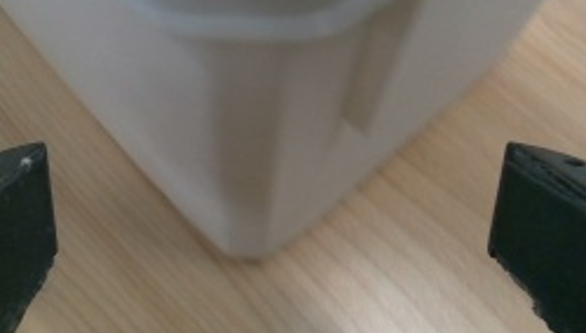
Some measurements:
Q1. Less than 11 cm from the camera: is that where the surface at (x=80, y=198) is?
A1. No.

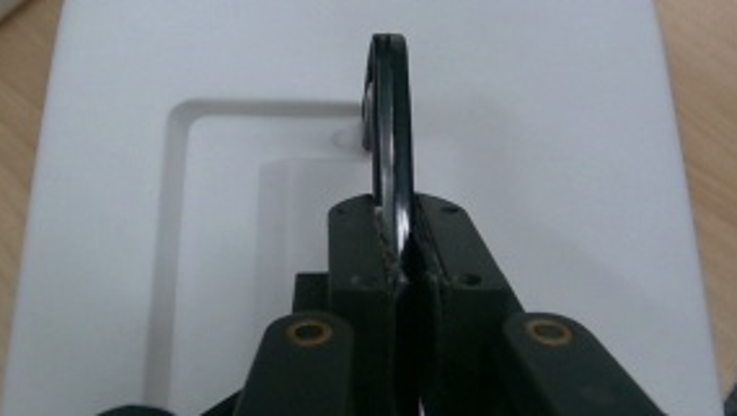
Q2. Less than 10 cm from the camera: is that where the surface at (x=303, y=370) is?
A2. Yes.

